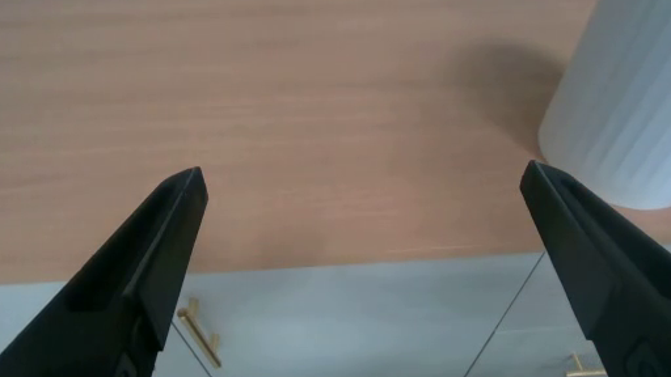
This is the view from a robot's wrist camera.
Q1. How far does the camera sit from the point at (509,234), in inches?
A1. That's 14.9 inches.

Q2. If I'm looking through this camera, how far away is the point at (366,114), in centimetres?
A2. Estimated at 49.9 centimetres.

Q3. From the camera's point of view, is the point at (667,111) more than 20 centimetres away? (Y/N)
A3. Y

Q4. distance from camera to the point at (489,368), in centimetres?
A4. Roughly 71.2 centimetres from the viewpoint.

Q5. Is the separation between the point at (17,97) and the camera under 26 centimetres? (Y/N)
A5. N

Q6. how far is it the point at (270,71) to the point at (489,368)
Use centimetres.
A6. About 59.7 centimetres, straight-line.

